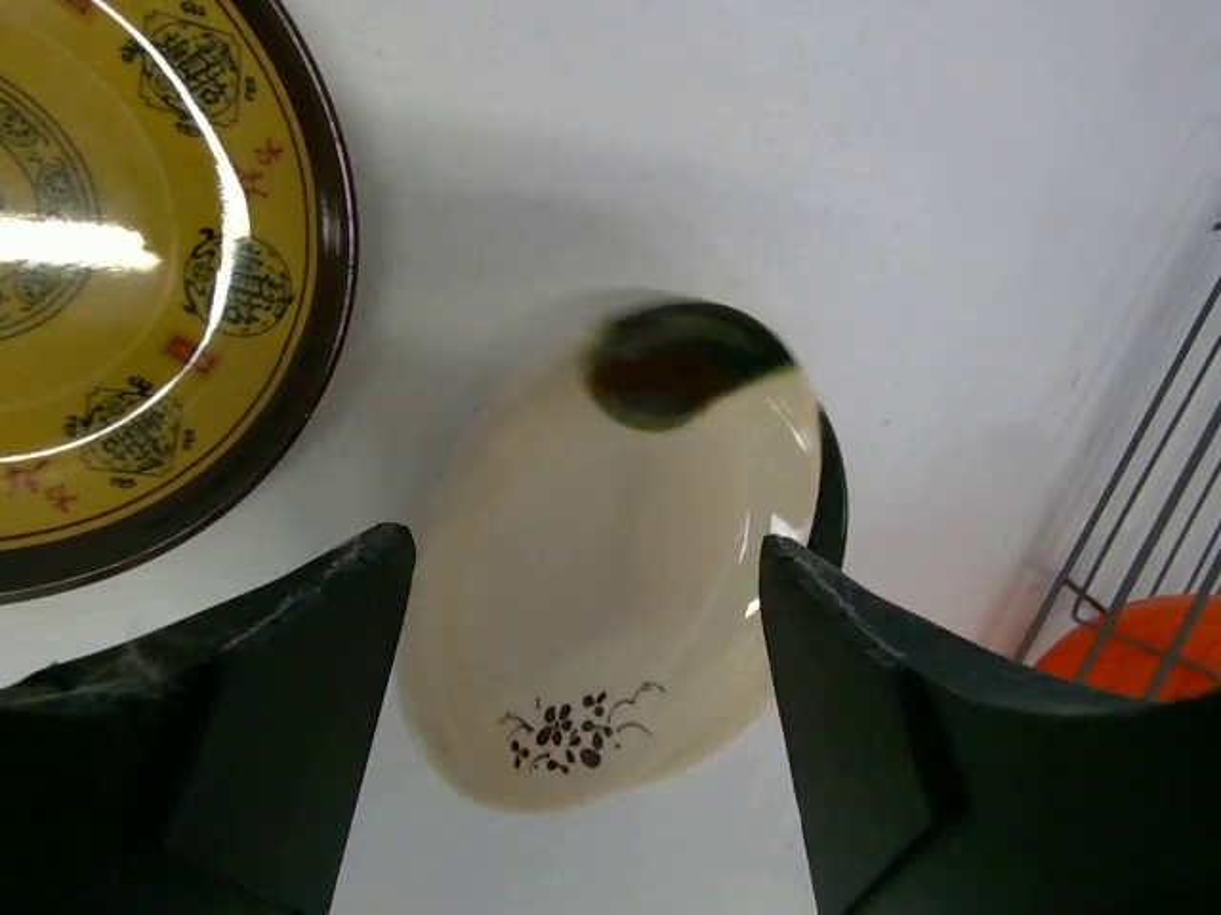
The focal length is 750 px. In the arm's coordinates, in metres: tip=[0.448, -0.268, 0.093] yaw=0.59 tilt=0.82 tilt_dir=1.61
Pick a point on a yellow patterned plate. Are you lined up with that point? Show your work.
Yellow patterned plate: at (180, 210)
Spot straight below the gripper: (468, 478)
Gap right in the picture ≈ -0.064 m
Gap up in the picture ≈ 0.067 m
Picture right, in the arm's axes = (cos(yaw), sin(yaw)) = (cos(0.59), sin(0.59)) = (0.831, 0.556)
Picture up, in the arm's axes = (-sin(yaw), cos(yaw)) = (-0.556, 0.831)
Move = gap right × picture right + gap up × picture up = -0.064 × (0.831, 0.556) + 0.067 × (-0.556, 0.831) = (-0.090, 0.020) m
Target = tip + move = (0.448, -0.268) + (-0.090, 0.020) = (0.358, -0.248) m
Distance to move = √((-0.090)² + 0.020²) = 0.092 m
Lined up (within 0.02 m)? 0.092 ≥ 0.02, so no
